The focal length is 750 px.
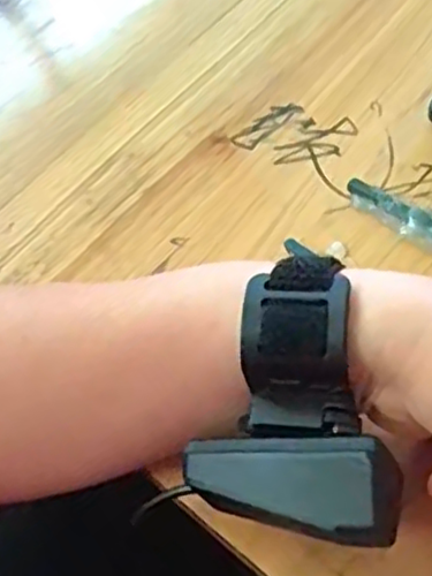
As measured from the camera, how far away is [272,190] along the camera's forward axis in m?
0.375

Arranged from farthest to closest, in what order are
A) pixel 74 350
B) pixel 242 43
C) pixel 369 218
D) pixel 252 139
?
pixel 242 43 > pixel 252 139 > pixel 369 218 > pixel 74 350

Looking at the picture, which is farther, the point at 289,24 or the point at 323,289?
the point at 289,24

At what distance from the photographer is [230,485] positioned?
0.251m

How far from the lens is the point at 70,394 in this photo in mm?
279

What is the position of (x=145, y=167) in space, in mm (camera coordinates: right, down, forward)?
(-38, -65, 402)

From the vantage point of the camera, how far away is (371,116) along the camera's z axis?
1.289 ft

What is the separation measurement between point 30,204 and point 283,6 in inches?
8.00

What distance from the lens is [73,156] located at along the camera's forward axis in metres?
0.408

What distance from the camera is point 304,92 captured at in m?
0.410

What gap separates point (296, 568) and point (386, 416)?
0.228 feet

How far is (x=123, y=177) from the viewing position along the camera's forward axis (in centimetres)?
39.9

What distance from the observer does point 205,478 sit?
25.6 cm

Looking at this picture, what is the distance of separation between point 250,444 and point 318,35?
0.279m

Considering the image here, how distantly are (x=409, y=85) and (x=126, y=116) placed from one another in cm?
16.0

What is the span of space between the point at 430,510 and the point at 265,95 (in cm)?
23.9

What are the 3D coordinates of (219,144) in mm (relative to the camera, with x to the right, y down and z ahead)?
(2, -78, 399)

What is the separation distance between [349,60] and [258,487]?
27.0 centimetres

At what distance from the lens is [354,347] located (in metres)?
0.237

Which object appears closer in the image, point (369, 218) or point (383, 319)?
point (383, 319)

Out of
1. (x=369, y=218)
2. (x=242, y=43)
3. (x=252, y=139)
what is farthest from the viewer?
(x=242, y=43)

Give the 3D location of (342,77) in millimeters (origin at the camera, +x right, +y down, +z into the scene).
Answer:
(72, -119, 414)

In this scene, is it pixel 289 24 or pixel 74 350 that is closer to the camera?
pixel 74 350
